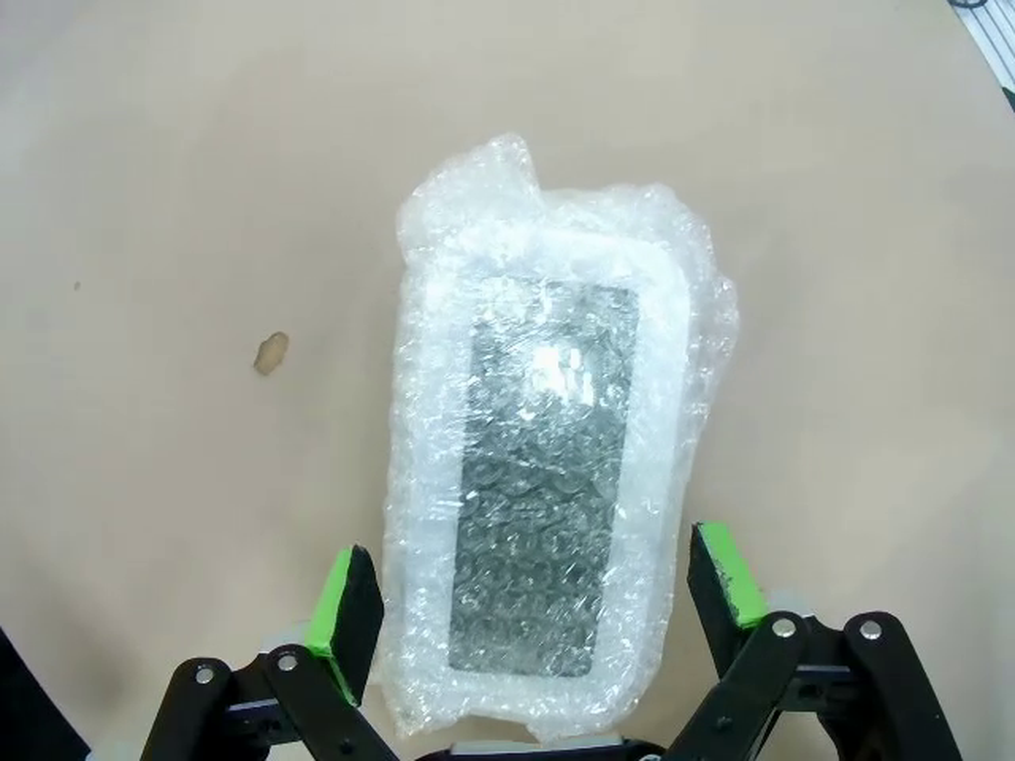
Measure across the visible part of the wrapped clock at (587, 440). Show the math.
Physical size: about 7.9 cm
Opposite edges: (393, 431), (694, 445)
Size in pixels = sqrt((694 - 393)^2 + (445 - 431)^2) = 301 px
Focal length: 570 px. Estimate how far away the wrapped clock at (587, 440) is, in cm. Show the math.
Distance = focal length * physical size / size in pixels = 570 * 7.9 / 301 = 15.0 cm
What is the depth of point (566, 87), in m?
0.18
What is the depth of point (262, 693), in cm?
9.0
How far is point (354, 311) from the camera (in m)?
0.19
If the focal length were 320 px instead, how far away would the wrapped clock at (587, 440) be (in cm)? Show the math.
Distance = focal length * physical size / size in pixels = 320 * 7.9 / 301 = 8.4 cm
